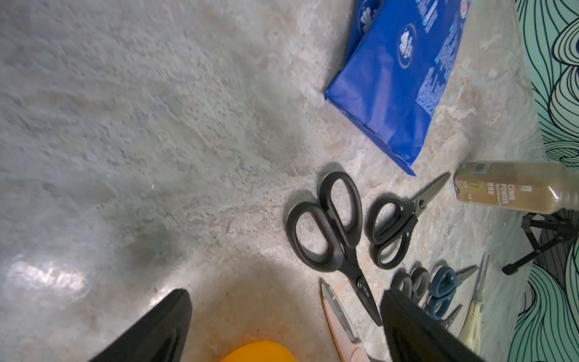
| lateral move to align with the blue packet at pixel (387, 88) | right 8 cm |
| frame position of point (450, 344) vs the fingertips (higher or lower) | lower |
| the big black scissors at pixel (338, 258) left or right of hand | right |
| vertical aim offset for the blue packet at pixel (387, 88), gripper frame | up 8 cm |
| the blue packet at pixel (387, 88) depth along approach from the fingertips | 11 cm |
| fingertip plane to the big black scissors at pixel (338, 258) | 6 cm |
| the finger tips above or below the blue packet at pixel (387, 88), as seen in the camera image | below |
